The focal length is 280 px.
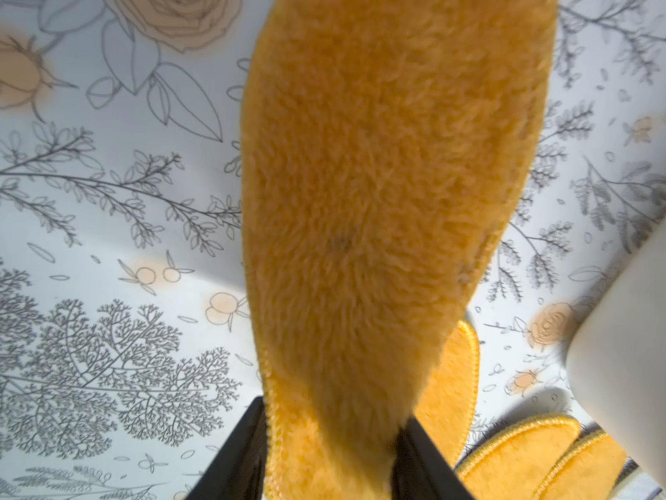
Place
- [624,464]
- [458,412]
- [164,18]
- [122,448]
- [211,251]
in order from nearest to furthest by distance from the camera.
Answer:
[164,18] < [211,251] < [122,448] < [458,412] < [624,464]

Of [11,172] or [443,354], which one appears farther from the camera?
[443,354]

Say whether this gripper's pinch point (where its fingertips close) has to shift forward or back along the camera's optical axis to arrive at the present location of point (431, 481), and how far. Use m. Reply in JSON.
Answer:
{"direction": "back", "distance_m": 0.035}

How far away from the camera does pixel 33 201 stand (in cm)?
8.9

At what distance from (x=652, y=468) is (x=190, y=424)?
0.206 m

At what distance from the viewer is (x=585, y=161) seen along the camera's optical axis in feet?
0.427

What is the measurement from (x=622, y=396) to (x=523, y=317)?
0.047 meters

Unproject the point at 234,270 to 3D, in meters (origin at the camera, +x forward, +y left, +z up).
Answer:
(0.112, 0.040, -0.008)

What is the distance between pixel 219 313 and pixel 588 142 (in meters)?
0.175

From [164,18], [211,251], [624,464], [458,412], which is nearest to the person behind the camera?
[164,18]

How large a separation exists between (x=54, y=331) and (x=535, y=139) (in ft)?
0.649

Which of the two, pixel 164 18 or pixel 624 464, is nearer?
pixel 164 18

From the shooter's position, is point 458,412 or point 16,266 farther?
point 458,412

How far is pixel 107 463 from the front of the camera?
0.131 meters

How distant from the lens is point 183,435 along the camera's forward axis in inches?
5.32

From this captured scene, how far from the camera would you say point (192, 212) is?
0.101 m

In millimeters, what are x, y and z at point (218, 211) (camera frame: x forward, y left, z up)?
(103, 43, 13)

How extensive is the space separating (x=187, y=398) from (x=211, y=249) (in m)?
0.071

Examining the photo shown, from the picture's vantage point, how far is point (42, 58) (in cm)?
7.8

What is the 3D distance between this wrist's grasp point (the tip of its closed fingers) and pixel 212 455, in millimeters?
91

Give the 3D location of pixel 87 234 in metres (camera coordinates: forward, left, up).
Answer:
(0.096, 0.087, 0.005)

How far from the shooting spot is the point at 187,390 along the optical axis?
0.127 m

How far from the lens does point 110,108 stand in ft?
0.281

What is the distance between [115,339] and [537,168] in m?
0.191

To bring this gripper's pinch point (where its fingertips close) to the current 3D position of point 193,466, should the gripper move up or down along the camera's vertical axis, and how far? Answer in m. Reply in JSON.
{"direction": "down", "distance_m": 0.054}

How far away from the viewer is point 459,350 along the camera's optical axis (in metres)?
0.143

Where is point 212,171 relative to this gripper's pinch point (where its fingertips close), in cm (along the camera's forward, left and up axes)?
(0.3, 4.0, 7.6)
